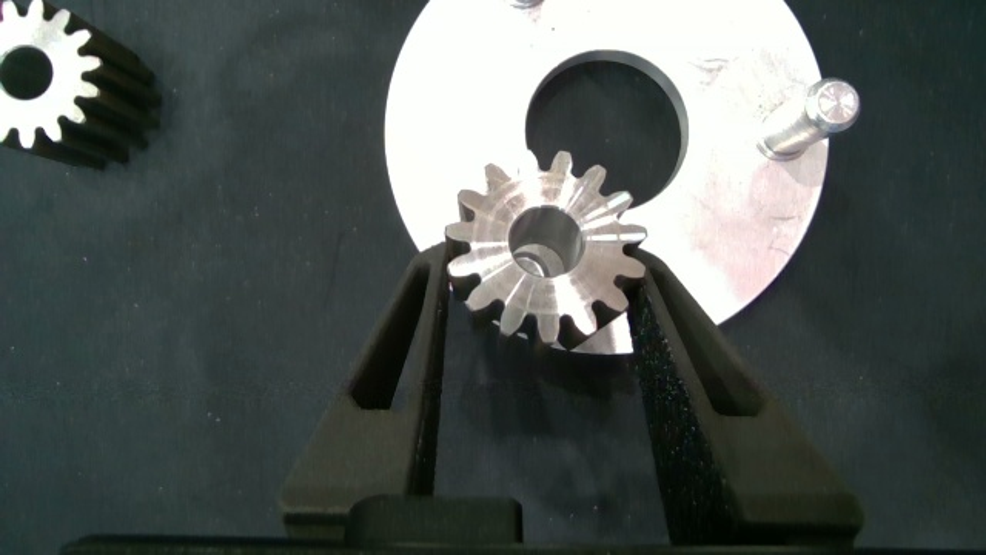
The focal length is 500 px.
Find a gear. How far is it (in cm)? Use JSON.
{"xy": [543, 241], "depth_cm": 12.1}
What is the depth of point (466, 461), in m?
0.160
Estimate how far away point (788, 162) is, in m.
0.156
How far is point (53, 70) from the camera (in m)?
0.138
